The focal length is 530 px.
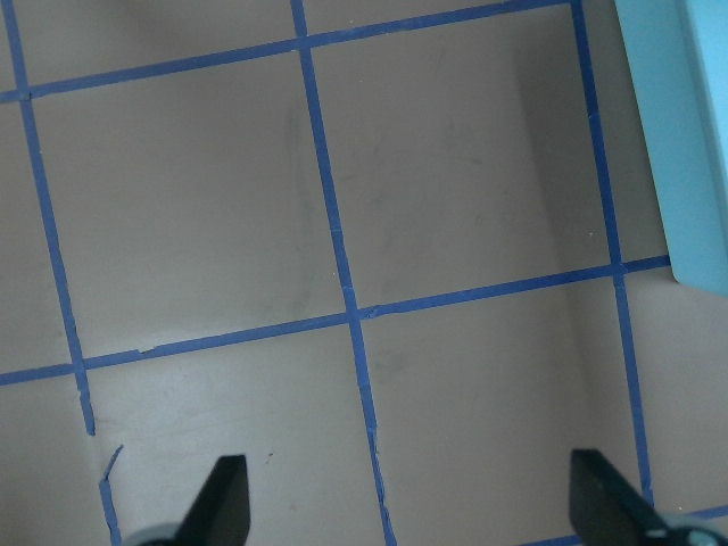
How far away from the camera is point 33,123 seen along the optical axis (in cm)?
45.4

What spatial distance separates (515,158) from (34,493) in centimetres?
52.5

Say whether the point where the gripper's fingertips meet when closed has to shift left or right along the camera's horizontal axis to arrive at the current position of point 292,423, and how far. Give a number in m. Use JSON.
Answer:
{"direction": "left", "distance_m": 0.078}

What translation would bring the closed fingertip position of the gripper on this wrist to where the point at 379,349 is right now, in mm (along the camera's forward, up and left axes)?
(313, -11, 0)

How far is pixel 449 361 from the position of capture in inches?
18.70

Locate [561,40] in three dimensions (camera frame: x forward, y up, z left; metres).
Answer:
(0.458, 0.202, -0.169)

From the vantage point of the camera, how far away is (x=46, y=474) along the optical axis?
474 mm

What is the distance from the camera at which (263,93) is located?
45.6cm

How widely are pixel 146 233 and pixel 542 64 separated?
1.229 feet

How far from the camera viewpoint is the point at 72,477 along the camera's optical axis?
0.47 m

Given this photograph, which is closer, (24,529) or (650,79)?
(650,79)

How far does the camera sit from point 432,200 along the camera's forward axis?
0.47 meters

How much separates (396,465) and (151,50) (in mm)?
423

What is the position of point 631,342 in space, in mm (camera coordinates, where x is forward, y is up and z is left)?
(477, -63, -240)

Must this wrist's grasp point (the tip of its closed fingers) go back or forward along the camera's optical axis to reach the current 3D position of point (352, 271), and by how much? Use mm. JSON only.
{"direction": "forward", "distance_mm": 308}

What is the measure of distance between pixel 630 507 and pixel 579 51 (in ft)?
1.45

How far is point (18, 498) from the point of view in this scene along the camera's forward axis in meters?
0.47

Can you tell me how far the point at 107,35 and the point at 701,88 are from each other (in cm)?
45.9

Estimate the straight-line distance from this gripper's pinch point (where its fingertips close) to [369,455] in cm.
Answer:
33.7

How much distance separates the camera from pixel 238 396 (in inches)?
18.63

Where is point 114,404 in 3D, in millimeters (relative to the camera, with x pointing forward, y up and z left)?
(471, -117, 225)

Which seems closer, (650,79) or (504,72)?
(650,79)

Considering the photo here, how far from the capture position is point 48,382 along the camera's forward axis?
46.9cm

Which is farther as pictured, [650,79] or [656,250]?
[656,250]

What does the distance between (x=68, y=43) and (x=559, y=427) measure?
21.52 inches
